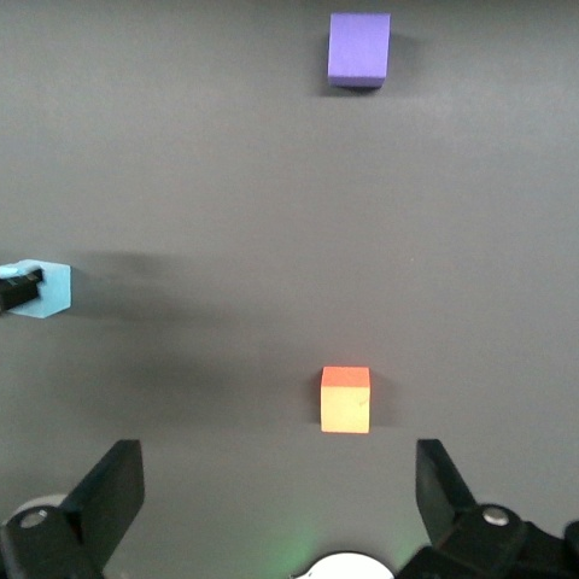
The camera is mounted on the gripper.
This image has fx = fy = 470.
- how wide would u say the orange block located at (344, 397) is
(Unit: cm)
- The physical width of the orange block located at (344, 397) comes out to 6.1 centimeters.
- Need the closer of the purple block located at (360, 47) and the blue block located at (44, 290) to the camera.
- From the camera's viewpoint, the closer of the purple block located at (360, 47) and the blue block located at (44, 290) is the purple block.
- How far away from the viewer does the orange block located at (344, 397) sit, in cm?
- The depth of the orange block located at (344, 397) is 57.4 centimeters.
